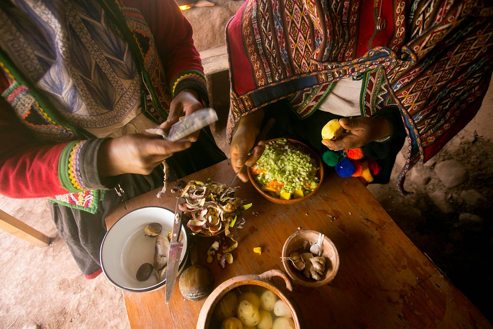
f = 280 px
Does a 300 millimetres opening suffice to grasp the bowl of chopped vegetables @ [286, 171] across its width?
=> yes
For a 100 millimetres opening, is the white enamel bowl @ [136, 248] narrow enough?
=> no
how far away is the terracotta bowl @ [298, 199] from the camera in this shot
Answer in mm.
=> 760 millimetres
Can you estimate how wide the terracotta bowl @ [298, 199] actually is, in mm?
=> 201 millimetres
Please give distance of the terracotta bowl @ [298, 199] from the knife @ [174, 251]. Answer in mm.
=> 339 millimetres
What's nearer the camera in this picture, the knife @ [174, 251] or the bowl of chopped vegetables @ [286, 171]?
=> the knife
